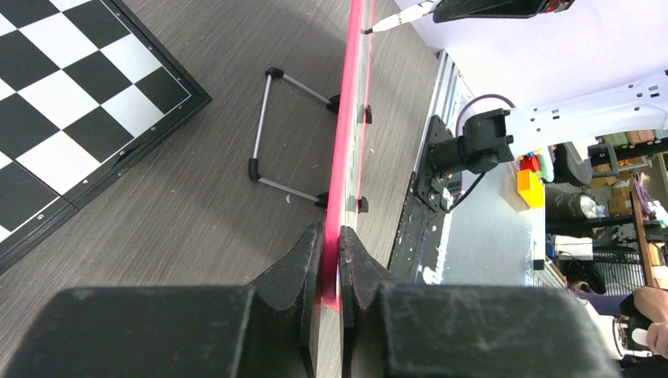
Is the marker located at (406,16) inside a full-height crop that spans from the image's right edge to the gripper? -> Yes.
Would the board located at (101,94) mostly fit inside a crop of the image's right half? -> No.
